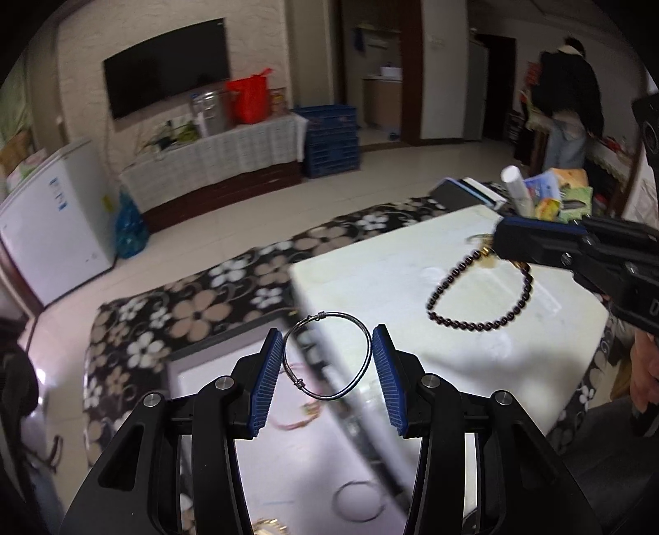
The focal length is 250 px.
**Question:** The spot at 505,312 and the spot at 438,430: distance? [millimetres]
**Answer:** ~215 mm

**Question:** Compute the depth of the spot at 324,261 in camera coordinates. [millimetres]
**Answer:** ~281 mm

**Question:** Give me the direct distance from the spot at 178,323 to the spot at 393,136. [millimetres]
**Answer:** ~2976 mm

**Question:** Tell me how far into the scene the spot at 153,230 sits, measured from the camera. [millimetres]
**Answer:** ~1378 mm

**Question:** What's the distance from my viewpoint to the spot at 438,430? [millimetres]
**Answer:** ~56 mm

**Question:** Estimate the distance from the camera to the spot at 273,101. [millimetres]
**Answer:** ~1328 mm

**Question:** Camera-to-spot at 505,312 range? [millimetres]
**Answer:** ~211 mm

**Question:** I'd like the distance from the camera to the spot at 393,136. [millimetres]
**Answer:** ~2600 mm

